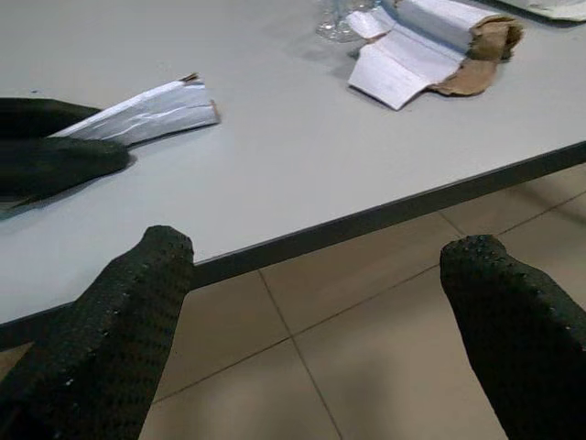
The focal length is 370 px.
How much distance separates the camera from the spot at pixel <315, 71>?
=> approx. 25.5 cm
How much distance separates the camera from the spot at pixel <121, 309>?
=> approx. 6.2 cm
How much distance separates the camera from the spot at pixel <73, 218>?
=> approx. 17.8 cm
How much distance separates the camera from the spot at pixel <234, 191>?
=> approx. 18.2 cm
